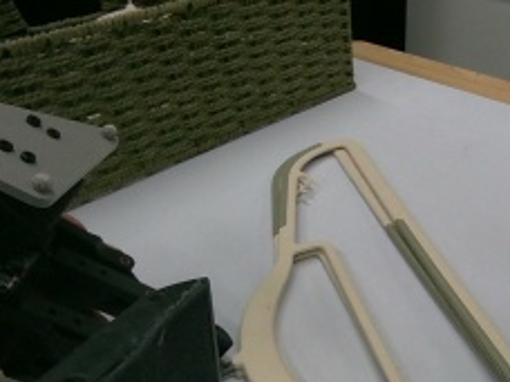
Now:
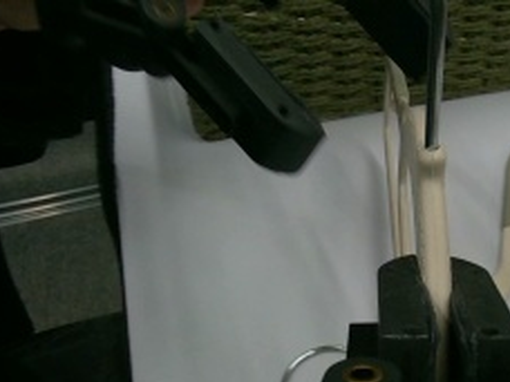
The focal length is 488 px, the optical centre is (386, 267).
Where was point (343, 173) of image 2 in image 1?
[122, 237]
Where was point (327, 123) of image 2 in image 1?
[100, 203]
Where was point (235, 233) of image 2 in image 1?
hidden
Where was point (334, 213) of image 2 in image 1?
hidden
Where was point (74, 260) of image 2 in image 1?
out of view
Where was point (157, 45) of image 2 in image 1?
moved
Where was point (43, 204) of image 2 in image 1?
out of view
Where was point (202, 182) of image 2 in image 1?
out of view
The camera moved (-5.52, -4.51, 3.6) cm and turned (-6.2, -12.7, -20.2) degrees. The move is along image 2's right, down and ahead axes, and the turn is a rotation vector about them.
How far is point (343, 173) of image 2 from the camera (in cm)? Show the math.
Match in image 1: (122, 237)
Lens distortion: small
Without the rotation = (122, 237) rotated by (6.2, 12.7, 20.2) degrees = (276, 123)
Disparity in x = 276 − 343 = -67 px
Pixels from centre = 276 − 386 = -110 px
Depth = (focal length × move right − pixels from centre × move ahead) ÷ disparity = (488 × (-5.52) − (-110) × 3.6) ÷ (-67) = (-2693.76 − (-396)) ÷ (-67) = -2297.76 ÷ (-67) = 34.3 cm
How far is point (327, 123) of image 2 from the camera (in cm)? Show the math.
Match in image 1: (100, 203)
Lens distortion: small
Without the rotation = (100, 203) rotated by (6.2, 12.7, 20.2) degrees = (267, 86)
Disparity in x = 267 − 327 = -60 px
Pixels from centre = 267 − 386 = -119 px
Depth = (focal length × move right − pixels from centre × move ahead) ÷ disparity = (488 × (-5.52) − (-119) × 3.6) ÷ (-60) = (-2693.76 − (-428.4)) ÷ (-60) = -2265.36 ÷ (-60) = 37.8 cm
